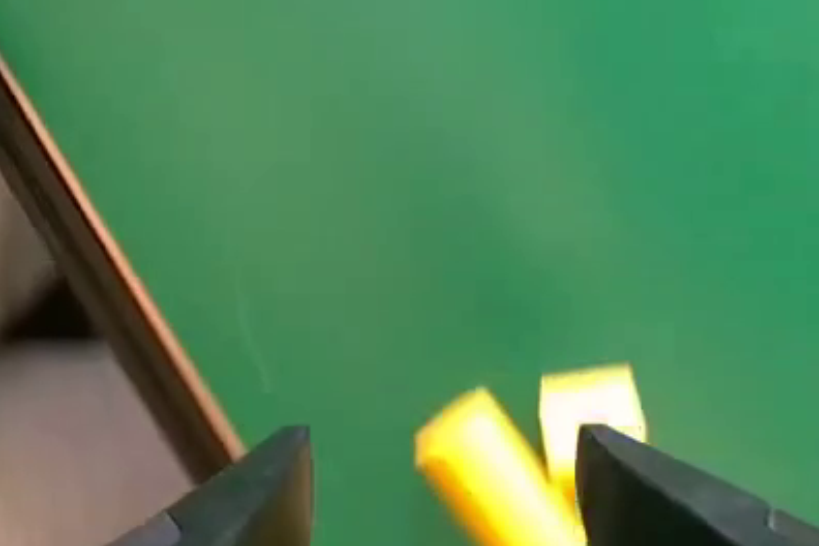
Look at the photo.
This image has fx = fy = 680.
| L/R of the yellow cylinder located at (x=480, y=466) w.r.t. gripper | Right |
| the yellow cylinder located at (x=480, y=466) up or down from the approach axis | Down |
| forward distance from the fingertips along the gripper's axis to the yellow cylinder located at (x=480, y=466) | 0.104 meters |
